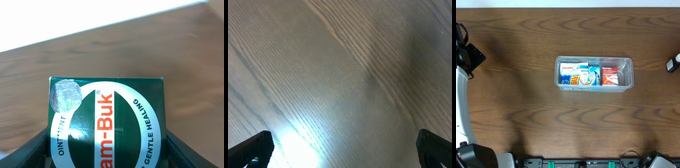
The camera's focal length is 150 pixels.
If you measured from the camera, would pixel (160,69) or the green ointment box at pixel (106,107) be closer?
green ointment box at pixel (106,107)

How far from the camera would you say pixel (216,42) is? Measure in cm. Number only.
41.6

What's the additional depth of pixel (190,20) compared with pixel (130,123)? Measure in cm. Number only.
39.7

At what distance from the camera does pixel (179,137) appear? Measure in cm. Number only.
29.8

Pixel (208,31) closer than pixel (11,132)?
No.

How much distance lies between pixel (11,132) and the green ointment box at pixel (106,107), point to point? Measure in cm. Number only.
36.3

